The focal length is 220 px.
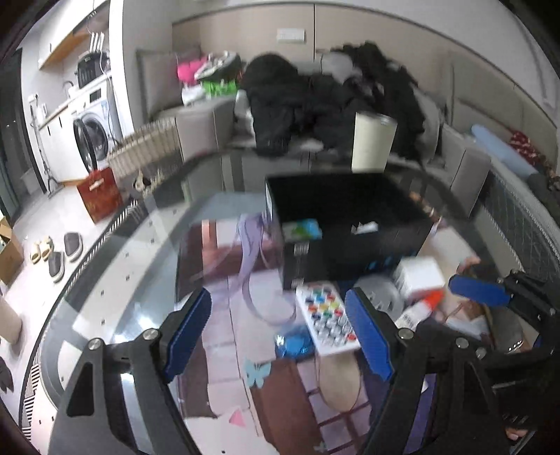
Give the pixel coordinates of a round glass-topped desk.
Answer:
(116, 280)

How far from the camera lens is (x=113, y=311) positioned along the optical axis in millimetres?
189

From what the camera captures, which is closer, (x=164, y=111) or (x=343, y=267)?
(x=343, y=267)

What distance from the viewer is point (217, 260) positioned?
0.251 metres

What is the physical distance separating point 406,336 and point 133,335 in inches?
9.41

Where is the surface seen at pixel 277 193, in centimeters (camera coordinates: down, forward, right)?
(-5.0, 26.7, -0.2)

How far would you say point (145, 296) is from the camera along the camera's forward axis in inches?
8.19

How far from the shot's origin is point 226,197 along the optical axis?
14.37 inches

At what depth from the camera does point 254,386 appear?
146mm

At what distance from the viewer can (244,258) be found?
25.5 centimetres

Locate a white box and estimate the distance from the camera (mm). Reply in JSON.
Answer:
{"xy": [418, 277], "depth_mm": 199}

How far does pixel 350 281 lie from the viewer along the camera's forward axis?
0.747 feet

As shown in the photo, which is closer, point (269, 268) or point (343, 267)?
point (343, 267)

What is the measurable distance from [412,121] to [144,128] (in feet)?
4.457

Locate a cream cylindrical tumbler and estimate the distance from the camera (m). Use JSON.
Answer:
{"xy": [373, 142], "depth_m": 0.345}

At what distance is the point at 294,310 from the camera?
8.00 inches

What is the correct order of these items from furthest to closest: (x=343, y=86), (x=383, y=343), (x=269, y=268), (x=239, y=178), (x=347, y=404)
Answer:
(x=343, y=86)
(x=239, y=178)
(x=269, y=268)
(x=347, y=404)
(x=383, y=343)

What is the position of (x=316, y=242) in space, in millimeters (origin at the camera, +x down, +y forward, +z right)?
(8, 177, 32)

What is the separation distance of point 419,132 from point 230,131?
2.585 ft

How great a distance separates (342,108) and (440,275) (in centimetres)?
79.6

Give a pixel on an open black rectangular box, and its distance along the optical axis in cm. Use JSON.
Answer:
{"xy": [350, 224], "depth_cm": 29.3}
